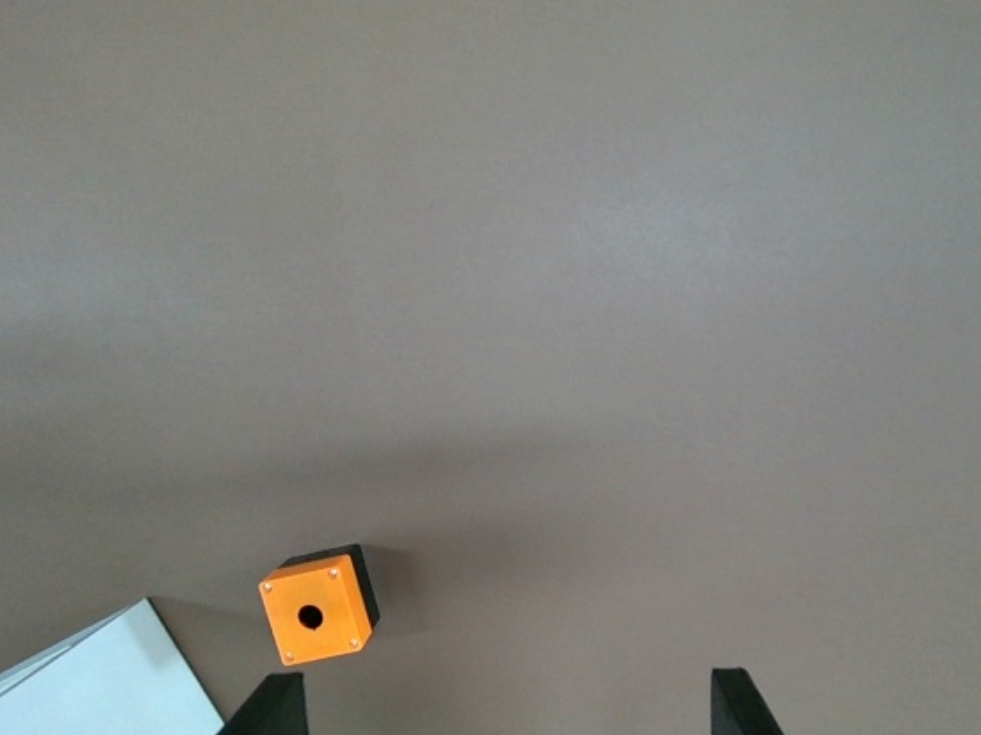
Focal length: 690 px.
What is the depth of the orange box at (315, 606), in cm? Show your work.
Actual span ≈ 8.9 cm
Opposite edges: (269, 620), (372, 591)
Apparent span = √((372 − 269)² + (620 − 591)²) = 107 px
Distance from the camera = focal length × actual span ÷ apparent span = 690 × 8.9 ÷ 107 = 57.4 cm
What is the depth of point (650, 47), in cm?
56.4
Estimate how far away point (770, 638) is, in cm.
64.7
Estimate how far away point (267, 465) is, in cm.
62.8
